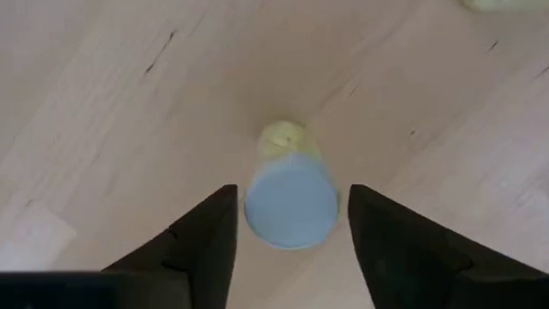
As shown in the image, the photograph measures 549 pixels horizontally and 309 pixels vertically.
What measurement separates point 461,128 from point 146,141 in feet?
0.461

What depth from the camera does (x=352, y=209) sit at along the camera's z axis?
99 mm

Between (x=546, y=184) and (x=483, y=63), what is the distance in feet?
0.225

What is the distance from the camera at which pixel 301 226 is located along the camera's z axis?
0.316 feet

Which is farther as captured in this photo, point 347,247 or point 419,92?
point 347,247

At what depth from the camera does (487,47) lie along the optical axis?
0.146m

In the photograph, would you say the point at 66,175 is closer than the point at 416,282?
No

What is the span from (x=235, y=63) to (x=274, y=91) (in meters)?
0.020

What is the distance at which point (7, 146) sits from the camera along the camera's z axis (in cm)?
15.4

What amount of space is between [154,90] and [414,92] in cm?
11.1

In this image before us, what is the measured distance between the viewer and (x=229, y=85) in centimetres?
14.8

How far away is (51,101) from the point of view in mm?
148

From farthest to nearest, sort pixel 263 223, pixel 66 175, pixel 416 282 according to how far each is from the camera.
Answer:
pixel 66 175 → pixel 263 223 → pixel 416 282

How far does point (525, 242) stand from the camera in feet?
0.587

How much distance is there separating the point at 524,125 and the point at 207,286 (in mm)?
156

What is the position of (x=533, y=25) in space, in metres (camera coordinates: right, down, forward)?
(0.105, -0.052, 0.143)

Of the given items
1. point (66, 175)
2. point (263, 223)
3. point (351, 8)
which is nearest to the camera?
point (263, 223)

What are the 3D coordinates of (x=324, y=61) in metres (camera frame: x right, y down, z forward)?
(0.021, -0.039, 0.146)

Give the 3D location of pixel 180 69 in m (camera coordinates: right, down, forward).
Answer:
(-0.040, -0.036, 0.145)

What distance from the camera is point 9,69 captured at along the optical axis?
0.142m

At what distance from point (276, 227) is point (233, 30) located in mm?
85

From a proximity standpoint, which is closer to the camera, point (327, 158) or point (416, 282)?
point (416, 282)

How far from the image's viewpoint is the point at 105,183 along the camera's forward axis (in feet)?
0.531
